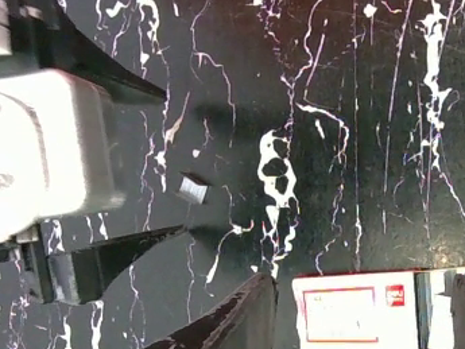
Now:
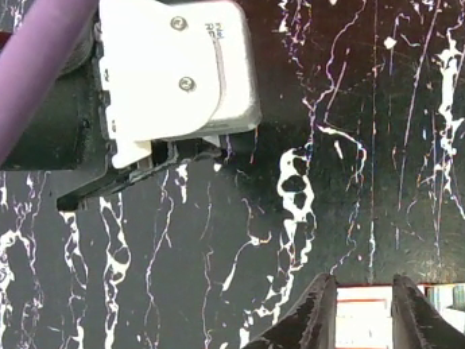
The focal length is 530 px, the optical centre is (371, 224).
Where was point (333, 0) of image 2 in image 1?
out of view
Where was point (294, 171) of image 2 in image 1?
[274, 154]
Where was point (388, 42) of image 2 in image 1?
[368, 10]
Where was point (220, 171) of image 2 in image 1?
[199, 157]
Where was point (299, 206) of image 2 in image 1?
[281, 191]
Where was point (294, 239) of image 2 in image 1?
[277, 226]
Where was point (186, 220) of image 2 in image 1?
[167, 210]
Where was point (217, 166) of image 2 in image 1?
[196, 152]
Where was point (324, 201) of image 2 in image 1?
[306, 184]
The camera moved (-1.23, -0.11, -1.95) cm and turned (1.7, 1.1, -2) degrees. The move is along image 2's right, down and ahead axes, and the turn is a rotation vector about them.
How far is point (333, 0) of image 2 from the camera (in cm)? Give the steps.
Match in image 1: out of view, so can't triangulate
Estimated depth ≈ 30.9 cm
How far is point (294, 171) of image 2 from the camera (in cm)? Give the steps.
Match in image 1: (274, 154)
Lens distortion: small
Without the rotation = (274, 154) rotated by (-1.7, -1.1, 2) degrees = (266, 166)
Disparity in x = 266 − 294 = -28 px
Pixels from centre = 266 − 371 = -105 px
Depth = (focal length × move right − pixels from centre × move ahead) ÷ disparity = (530 × (-1.23) − (-105) × (-1.95)) ÷ (-28) = (-651.9 − 204.75) ÷ (-28) = -856.65 ÷ (-28) = 30.6 cm
